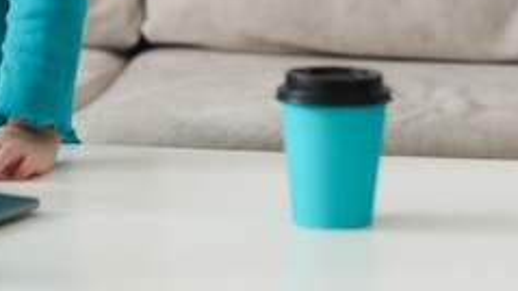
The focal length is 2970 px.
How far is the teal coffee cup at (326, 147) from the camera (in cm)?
205.4
